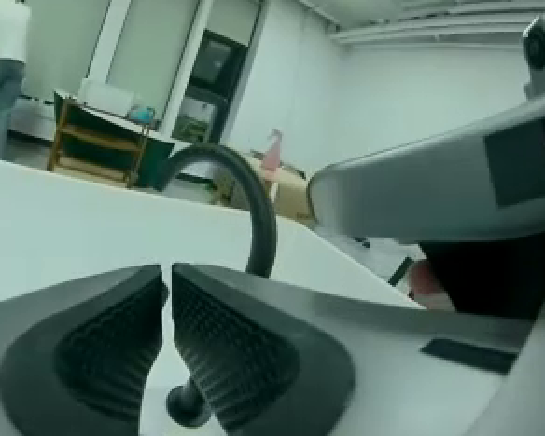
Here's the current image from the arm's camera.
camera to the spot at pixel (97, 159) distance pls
Somewhere near 188.0 centimeters.
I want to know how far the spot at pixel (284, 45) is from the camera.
I'd estimate 321.4 centimeters.
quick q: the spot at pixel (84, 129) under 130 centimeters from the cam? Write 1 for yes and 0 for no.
0
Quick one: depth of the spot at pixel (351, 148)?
Close to 377.1 centimeters.
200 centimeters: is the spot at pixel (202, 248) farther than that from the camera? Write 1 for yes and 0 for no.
0
